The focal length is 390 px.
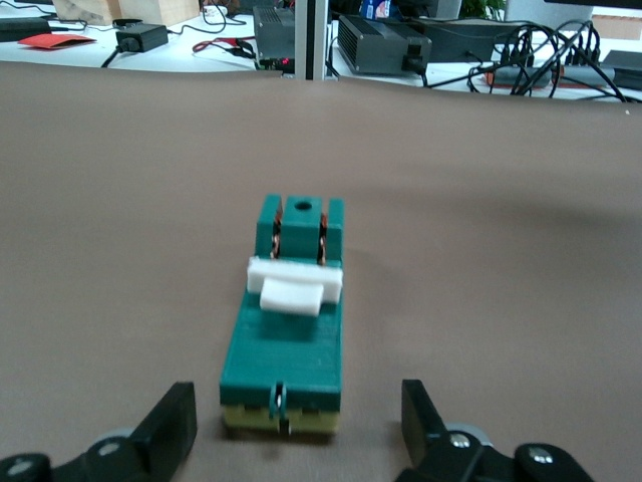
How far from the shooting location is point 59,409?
149 mm

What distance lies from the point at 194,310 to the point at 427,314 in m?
0.12

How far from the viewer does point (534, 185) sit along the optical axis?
0.32 m

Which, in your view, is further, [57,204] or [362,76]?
[362,76]

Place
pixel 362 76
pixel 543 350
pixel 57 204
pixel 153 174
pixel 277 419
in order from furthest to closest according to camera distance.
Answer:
pixel 362 76 > pixel 153 174 > pixel 57 204 > pixel 543 350 > pixel 277 419

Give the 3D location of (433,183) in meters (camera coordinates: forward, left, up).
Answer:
(0.317, -0.090, 0.051)

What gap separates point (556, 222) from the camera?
27.8 cm

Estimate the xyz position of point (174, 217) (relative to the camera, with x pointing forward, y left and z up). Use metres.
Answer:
(0.258, 0.100, 0.019)

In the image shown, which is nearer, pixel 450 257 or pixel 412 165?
pixel 450 257

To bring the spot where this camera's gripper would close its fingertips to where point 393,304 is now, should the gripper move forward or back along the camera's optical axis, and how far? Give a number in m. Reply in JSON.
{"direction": "forward", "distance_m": 0.039}

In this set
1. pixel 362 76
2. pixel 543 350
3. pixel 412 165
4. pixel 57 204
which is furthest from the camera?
pixel 362 76

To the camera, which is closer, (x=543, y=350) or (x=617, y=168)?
(x=543, y=350)

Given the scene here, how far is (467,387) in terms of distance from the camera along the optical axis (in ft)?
0.54

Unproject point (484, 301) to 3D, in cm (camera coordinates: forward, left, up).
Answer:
(20.8, -8.6, -3.0)

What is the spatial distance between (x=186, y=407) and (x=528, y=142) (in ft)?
1.34

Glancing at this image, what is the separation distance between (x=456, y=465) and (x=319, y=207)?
0.12m

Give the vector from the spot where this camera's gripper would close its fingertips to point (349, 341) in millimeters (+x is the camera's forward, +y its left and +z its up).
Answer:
(18, -22, 17)

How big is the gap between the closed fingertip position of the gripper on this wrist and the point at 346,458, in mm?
35

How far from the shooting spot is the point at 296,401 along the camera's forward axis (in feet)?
0.43

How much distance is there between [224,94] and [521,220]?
367 mm

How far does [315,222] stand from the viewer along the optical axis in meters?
0.18

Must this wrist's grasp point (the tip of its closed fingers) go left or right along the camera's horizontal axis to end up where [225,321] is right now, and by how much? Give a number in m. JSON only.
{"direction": "left", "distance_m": 0.038}

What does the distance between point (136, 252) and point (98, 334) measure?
0.201 feet

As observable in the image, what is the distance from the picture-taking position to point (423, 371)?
6.71 inches

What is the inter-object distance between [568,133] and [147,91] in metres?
0.49

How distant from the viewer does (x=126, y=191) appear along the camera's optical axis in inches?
11.06

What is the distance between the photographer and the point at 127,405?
0.496ft
